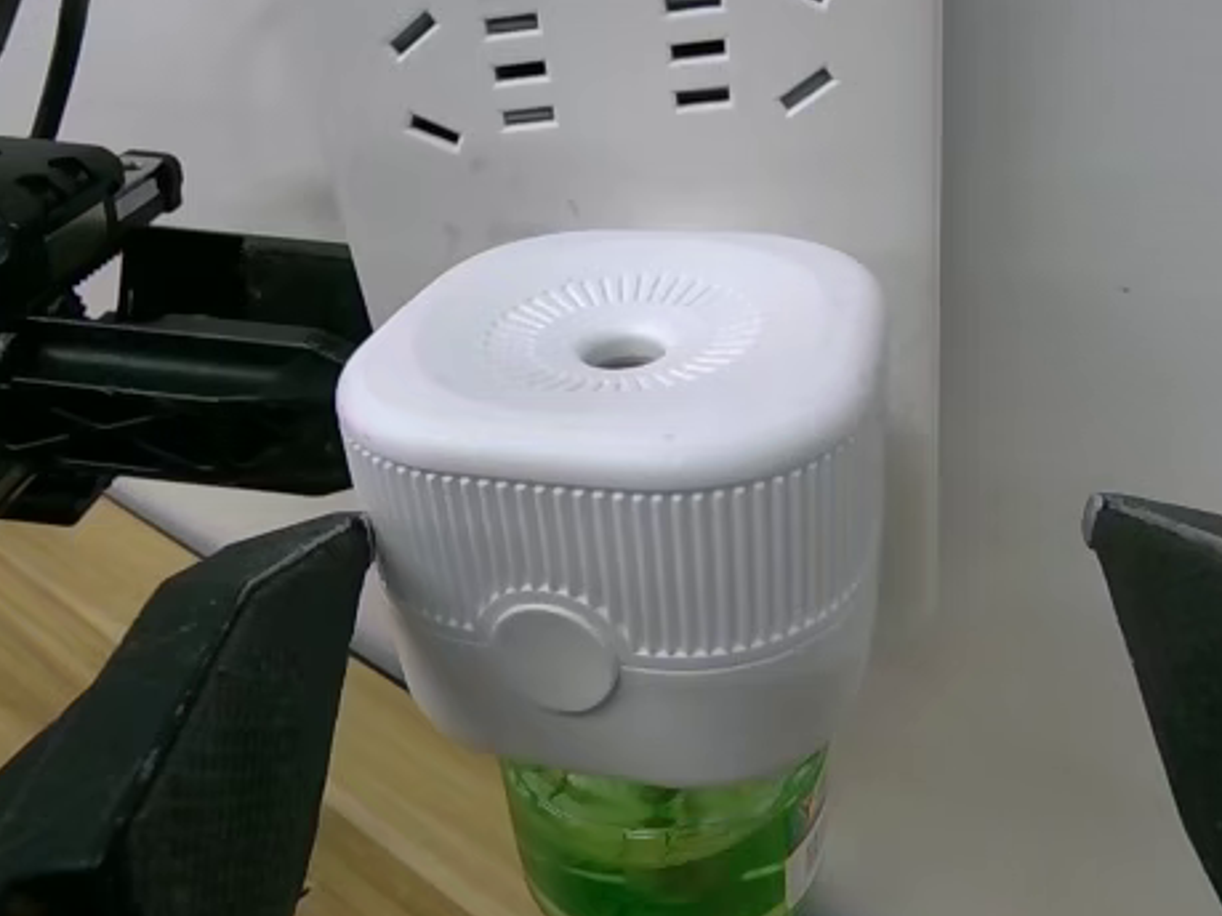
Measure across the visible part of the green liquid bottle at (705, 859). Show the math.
Real size ≈ 4.0 cm
Edge pixels: (523, 866), (816, 856)
Apparent size = sqrt((816 - 523)^2 + (866 - 856)^2) = 293 px
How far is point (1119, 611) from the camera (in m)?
0.10
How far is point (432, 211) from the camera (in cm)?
14.5
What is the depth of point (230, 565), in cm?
8.2
